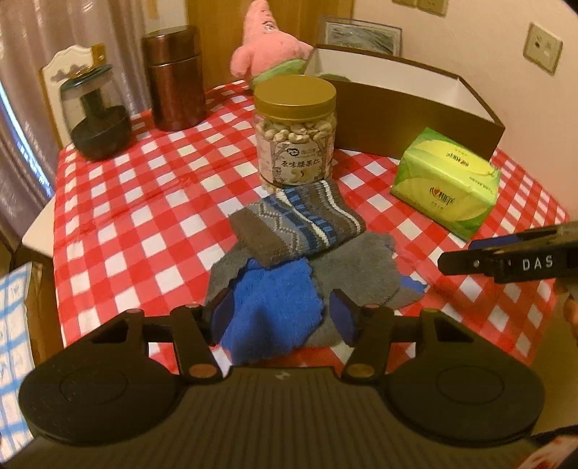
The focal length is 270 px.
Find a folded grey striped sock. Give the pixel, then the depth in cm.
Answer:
(300, 224), 27.4 cm

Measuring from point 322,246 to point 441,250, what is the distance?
163 millimetres

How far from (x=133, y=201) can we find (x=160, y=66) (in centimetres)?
24.0

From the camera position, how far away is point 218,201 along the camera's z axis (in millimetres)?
347

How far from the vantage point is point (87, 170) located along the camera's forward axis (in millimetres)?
389

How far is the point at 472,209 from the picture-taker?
10.43 inches

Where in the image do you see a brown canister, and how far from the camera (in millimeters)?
[173, 79], 392 millimeters

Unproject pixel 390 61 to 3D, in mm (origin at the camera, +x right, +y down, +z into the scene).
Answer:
(238, -366, 474)

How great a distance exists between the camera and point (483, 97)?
1.471ft

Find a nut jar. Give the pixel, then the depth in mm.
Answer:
(294, 134), 275 mm

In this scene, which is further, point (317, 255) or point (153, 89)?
point (153, 89)

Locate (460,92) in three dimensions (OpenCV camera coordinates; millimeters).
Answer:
(396, -304, 446)

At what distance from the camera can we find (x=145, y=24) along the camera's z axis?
0.867m

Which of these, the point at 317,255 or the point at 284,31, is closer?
the point at 317,255

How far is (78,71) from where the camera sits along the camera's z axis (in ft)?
1.896

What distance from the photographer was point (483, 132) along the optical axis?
31.7 centimetres

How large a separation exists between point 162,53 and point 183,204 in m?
0.273

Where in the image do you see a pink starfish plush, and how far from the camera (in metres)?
[271, 54], 0.466 metres

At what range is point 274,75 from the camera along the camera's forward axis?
1.614ft

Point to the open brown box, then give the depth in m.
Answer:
(415, 108), 0.329 m

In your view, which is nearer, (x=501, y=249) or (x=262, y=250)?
(x=501, y=249)

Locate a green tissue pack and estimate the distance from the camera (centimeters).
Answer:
(448, 180), 27.1 centimeters

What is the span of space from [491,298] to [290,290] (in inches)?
10.06
